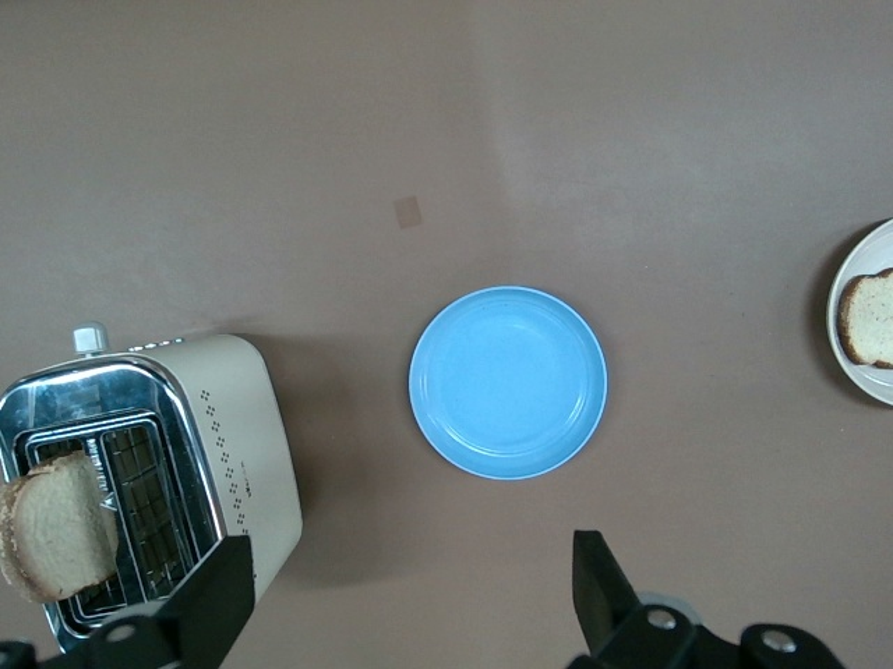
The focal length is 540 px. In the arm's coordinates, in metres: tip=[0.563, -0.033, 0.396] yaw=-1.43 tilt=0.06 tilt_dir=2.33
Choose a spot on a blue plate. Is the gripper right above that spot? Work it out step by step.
Blue plate: at (507, 370)
Spot straight below the gripper: (459, 354)
Error right in the image ≈ 0.049 m
Error up in the image ≈ -0.017 m
Image right, in the arm's axes = (cos(yaw), sin(yaw)) = (cos(-1.43), sin(-1.43)) = (0.140, -0.990)
Image up, in the arm's axes = (-sin(yaw), cos(yaw)) = (0.990, 0.140)
Move = error right * image right + error up * image up = 0.049 * (0.140, -0.990) + (-0.017) * (0.990, 0.140) = (-0.010, -0.051) m
Goal = tip + move = (0.563, -0.033) + (-0.010, -0.051) = (0.553, -0.084) m
Length of the move = sqrt((-0.010)^2 + (-0.051)^2) = 0.052 m
Lined up (within 0.02 m)? 0.052 >= 0.02, so no
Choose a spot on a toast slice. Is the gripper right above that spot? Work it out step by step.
Toast slice: at (57, 533)
Spot straight below the gripper: (459, 354)
Error right in the image ≈ -0.285 m
Error up in the image ≈ -0.099 m
Image right, in the arm's axes = (cos(yaw), sin(yaw)) = (cos(-1.43), sin(-1.43)) = (0.140, -0.990)
Image up, in the arm's axes = (-sin(yaw), cos(yaw)) = (0.990, 0.140)
Move = error right * image right + error up * image up = -0.285 * (0.140, -0.990) + (-0.099) * (0.990, 0.140) = (-0.138, 0.268) m
Goal = tip + move = (0.563, -0.033) + (-0.138, 0.268) = (0.425, 0.235) m
Length of the move = sqrt((-0.138)^2 + 0.268^2) = 0.301 m
Lined up (within 0.02 m)? 0.301 >= 0.02, so no
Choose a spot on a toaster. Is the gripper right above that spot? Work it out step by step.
Toaster: at (175, 418)
Spot straight below the gripper: (459, 354)
Error right in the image ≈ -0.203 m
Error up in the image ≈ -0.021 m
Image right, in the arm's axes = (cos(yaw), sin(yaw)) = (cos(-1.43), sin(-1.43)) = (0.140, -0.990)
Image up, in the arm's axes = (-sin(yaw), cos(yaw)) = (0.990, 0.140)
Move = error right * image right + error up * image up = -0.203 * (0.140, -0.990) + (-0.021) * (0.990, 0.140) = (-0.049, 0.198) m
Goal = tip + move = (0.563, -0.033) + (-0.049, 0.198) = (0.514, 0.165) m
Length of the move = sqrt((-0.049)^2 + 0.198^2) = 0.204 m
Lined up (within 0.02 m)? 0.204 >= 0.02, so no
